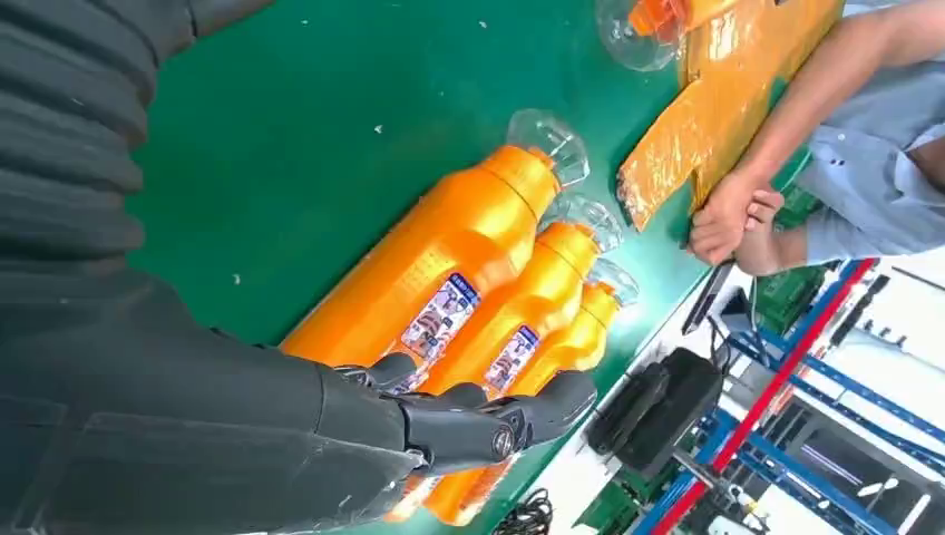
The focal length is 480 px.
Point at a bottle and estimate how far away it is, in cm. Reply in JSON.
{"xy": [454, 251], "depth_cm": 27.2}
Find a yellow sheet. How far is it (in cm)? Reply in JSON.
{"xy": [749, 49], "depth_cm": 48.9}
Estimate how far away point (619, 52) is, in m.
0.36
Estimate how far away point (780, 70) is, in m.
0.56
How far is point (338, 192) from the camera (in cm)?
26.4
